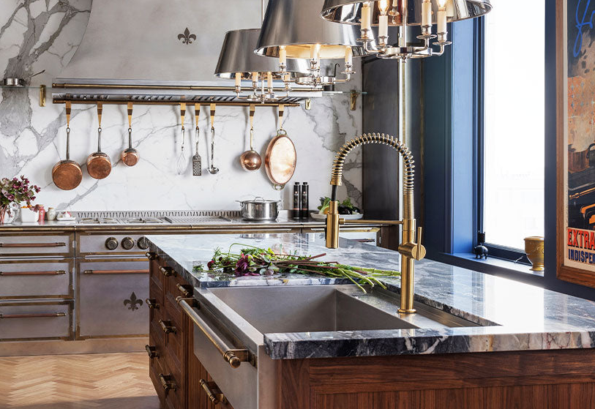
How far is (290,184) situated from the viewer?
5.89 meters

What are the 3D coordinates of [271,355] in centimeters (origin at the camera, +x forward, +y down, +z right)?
(154, 30, -5)

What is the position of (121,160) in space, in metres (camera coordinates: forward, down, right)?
(5.44, -0.32, -1.29)

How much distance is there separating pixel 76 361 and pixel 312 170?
232cm

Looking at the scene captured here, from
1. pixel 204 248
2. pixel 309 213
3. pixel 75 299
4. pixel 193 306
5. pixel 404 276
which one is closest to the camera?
pixel 404 276

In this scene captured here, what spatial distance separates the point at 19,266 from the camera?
472 cm

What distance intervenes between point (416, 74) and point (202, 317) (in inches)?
132

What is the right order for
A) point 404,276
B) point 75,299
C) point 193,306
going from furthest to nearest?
1. point 75,299
2. point 193,306
3. point 404,276

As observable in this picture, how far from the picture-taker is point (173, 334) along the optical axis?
313 cm

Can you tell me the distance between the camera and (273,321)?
246 centimetres

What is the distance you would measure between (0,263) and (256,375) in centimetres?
356

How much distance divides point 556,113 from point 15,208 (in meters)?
3.54

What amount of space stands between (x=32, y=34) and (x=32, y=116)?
59cm

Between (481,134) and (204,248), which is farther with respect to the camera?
(481,134)

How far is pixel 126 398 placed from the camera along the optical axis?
3963mm

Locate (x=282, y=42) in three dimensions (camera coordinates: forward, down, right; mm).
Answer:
(2370, -511, -49)

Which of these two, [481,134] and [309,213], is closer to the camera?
[481,134]

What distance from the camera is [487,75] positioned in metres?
4.76

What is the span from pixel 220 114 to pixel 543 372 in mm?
4266

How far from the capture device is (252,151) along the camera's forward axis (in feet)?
18.8

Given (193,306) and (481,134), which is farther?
(481,134)

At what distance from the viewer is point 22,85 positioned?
5126mm

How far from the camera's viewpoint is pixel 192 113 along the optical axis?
5594 mm
